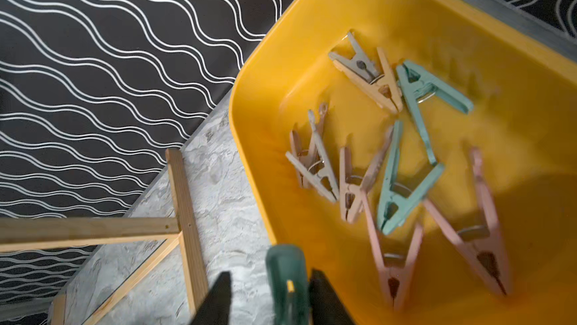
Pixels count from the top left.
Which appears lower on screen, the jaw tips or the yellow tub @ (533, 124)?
The jaw tips
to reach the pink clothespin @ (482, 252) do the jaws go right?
Yep
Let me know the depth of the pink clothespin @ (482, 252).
13.3 centimetres
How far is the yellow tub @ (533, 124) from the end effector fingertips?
16.4 centimetres
